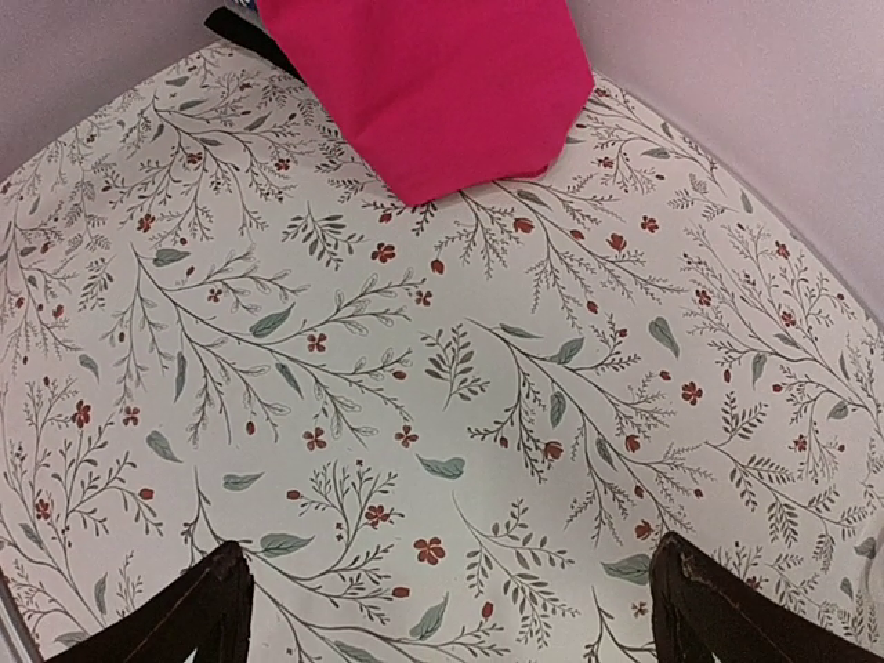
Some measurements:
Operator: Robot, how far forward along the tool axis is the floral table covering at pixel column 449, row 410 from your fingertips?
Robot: It's 17.0 cm.
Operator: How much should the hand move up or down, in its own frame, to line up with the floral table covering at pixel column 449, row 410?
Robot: The gripper should go 7.7 cm down.
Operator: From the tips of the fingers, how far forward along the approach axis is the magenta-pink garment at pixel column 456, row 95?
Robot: The magenta-pink garment at pixel column 456, row 95 is 30.6 cm ahead.
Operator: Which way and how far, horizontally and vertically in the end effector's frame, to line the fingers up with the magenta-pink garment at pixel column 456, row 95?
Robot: It's 0.9 cm right and 10.7 cm up in the gripper's frame.
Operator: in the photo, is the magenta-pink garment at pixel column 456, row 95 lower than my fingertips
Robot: No.
